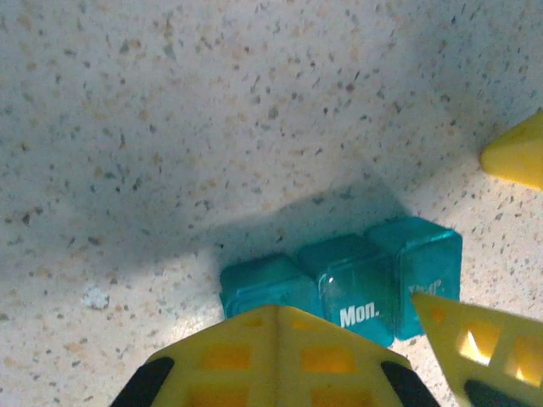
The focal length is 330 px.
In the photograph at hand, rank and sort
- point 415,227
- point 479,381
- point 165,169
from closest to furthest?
point 479,381 → point 165,169 → point 415,227

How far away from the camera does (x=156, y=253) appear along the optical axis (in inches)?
4.26

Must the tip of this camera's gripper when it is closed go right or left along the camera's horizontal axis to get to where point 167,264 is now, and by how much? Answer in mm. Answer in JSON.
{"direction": "left", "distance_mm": 36}

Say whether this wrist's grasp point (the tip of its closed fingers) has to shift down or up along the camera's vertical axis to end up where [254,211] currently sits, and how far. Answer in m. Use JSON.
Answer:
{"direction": "up", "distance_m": 0.031}

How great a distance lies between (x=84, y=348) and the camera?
0.11 m

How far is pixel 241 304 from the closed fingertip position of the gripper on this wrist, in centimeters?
1.2

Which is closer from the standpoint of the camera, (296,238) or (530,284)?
(296,238)

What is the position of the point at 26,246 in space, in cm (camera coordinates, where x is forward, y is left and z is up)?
(9.6, 7.2, -1.3)

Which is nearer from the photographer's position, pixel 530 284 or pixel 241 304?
pixel 241 304

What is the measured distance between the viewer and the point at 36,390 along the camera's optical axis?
0.11 meters

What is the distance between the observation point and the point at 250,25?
9.9 cm

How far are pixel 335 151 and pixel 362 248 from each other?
0.117 ft

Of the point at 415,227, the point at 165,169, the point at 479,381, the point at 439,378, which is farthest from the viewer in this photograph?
the point at 439,378

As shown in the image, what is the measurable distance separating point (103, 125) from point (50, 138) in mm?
14

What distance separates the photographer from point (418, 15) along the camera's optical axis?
0.11 meters

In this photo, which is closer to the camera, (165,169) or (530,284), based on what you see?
(165,169)

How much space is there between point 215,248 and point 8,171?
0.208 ft

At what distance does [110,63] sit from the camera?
0.09 metres

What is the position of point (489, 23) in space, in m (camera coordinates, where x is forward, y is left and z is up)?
(0.124, -0.083, 0.068)

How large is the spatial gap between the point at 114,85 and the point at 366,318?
10.7 cm

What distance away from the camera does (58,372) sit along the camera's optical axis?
0.355ft

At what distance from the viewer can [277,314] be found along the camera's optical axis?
8.3 cm

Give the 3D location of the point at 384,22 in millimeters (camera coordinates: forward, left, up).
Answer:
(111, -39, 62)

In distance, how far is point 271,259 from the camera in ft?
0.39

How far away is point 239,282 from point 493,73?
12.7 centimetres

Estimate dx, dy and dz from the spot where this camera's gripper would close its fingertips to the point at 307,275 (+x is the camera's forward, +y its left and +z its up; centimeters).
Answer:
(1.4, -1.0, 1.1)

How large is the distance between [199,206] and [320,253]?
44mm
